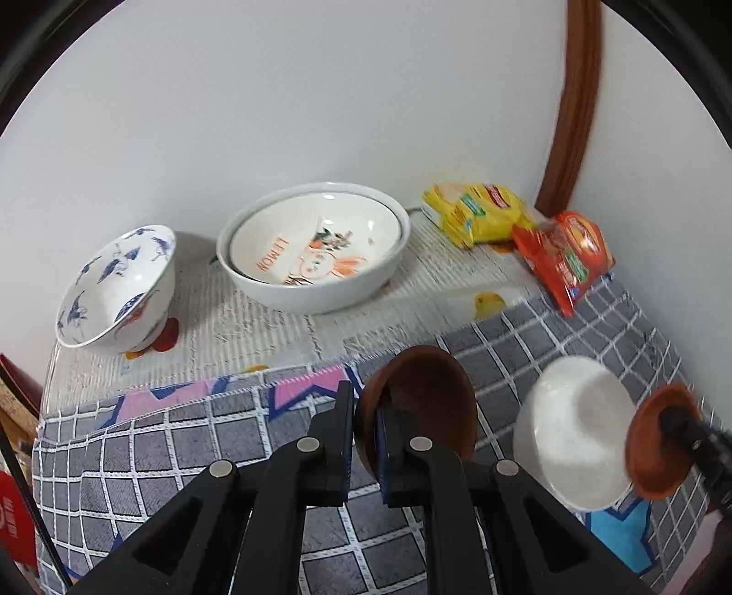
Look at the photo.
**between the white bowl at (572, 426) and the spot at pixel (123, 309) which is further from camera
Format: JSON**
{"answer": "spot at pixel (123, 309)"}

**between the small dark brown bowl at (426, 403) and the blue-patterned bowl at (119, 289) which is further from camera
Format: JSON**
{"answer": "blue-patterned bowl"}

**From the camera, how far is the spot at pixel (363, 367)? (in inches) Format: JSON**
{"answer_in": 9.2}

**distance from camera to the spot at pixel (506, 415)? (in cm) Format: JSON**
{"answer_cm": 20.6}

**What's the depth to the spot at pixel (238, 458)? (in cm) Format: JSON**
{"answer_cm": 18.2}

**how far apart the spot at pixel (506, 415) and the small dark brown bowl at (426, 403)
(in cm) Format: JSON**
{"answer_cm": 11.7}

